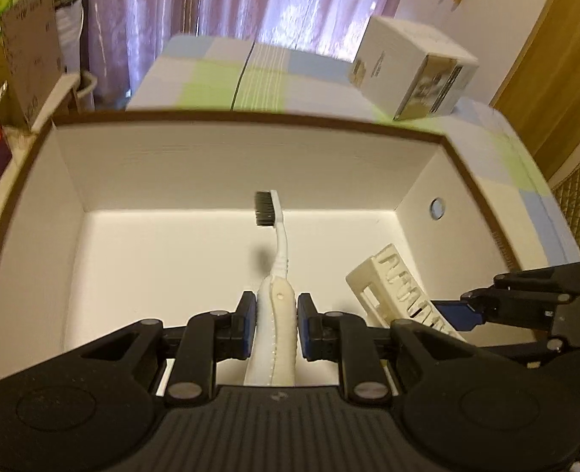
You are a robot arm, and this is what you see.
<question>Distance of the surface at (427, 435) relative to the surface at (476, 317)? In cm, please. Tell me briefly.</question>
<answer>roughly 14.8 cm</answer>
<question>how far away is the surface at (170, 128) from the surface at (341, 6)
In cm, please. Tell me briefly.</question>
<answer>Just about 137.2 cm.</answer>
<question>How much extra distance from the camera does the surface at (170, 128) have compared with the surface at (427, 435)? In cm, please. Tell me briefly.</question>
<answer>Close to 16.5 cm.</answer>
<question>Who's closer to the camera, the surface at (476, 317) or the surface at (355, 218)? Answer in a sentence.</question>
<answer>The surface at (476, 317) is closer to the camera.</answer>
<question>How far does the camera sit from the surface at (319, 119)? In cm, please. Answer in a sentence.</question>
<answer>The surface at (319, 119) sits about 23.4 cm away.</answer>
<question>the surface at (341, 6) further than 90 cm from cam
(yes/no)</question>
<answer>Yes.</answer>
<question>Kindly provide the distance between the surface at (355, 218) and the surface at (230, 187). In cm, please. Tell me briefly.</question>
<answer>About 13.9 cm apart.</answer>
